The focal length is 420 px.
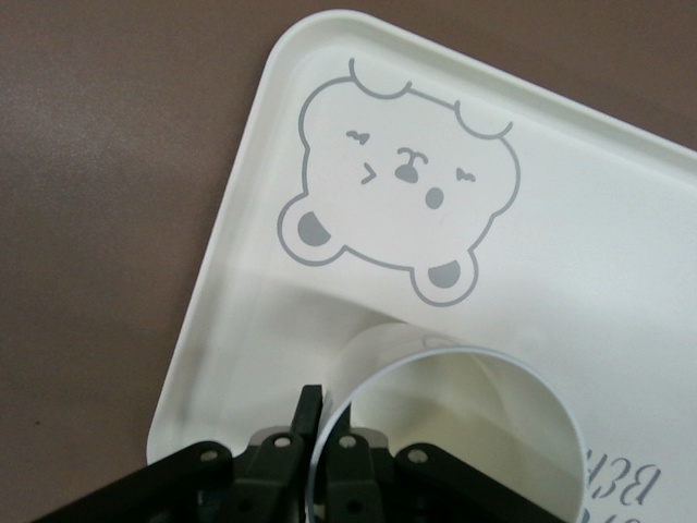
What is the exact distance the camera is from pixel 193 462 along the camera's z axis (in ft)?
0.352

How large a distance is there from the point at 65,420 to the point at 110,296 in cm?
5.7

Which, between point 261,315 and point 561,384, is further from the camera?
point 561,384

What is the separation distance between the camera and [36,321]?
0.176 metres

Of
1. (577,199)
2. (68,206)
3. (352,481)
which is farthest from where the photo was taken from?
(577,199)

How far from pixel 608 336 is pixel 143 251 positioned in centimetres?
21.9

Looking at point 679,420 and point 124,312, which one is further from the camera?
point 679,420

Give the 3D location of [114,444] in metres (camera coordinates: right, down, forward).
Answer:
(-0.104, 0.078, 0.183)

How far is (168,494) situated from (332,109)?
0.149 m

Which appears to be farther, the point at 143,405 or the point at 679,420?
the point at 679,420

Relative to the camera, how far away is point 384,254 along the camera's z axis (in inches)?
7.40

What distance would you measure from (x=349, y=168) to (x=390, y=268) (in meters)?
0.048

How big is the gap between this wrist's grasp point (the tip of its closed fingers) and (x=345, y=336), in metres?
0.040

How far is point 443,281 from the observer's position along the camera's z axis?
0.192 m

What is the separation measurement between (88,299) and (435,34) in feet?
0.620

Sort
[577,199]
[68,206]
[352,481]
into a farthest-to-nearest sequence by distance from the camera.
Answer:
[577,199] → [68,206] → [352,481]

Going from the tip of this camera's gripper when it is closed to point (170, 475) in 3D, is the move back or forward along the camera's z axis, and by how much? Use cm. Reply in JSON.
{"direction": "back", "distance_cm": 6.2}

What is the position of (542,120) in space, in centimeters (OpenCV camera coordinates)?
(8.7, -6.6, 19.0)

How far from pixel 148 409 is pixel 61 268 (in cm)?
7.0

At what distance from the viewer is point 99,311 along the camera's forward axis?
0.178 meters

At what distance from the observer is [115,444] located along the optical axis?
18.3 centimetres

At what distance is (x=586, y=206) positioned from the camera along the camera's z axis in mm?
197

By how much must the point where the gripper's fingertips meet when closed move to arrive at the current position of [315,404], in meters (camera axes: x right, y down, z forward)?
(-0.002, -0.014, -0.018)

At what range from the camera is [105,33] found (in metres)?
0.170

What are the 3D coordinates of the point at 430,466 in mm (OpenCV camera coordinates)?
(20, 51, 106)

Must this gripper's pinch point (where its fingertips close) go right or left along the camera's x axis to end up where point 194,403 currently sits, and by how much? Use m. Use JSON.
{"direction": "left", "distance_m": 0.058}

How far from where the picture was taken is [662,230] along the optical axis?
20.3cm
